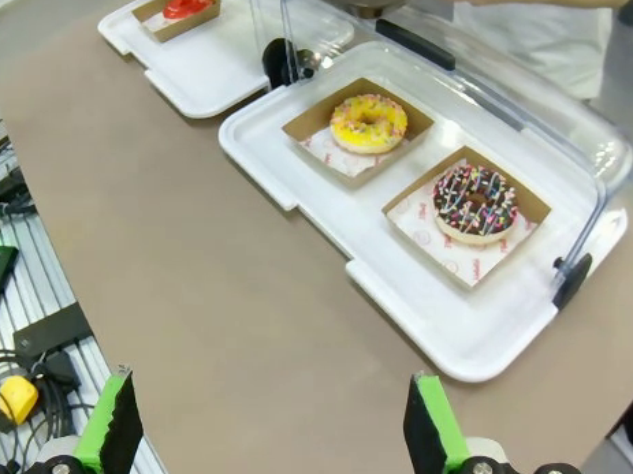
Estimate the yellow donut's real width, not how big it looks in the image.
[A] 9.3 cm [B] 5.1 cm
[A] 9.3 cm
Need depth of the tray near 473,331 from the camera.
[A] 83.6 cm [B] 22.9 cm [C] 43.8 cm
[C] 43.8 cm
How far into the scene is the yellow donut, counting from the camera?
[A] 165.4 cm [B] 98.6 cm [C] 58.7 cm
[C] 58.7 cm
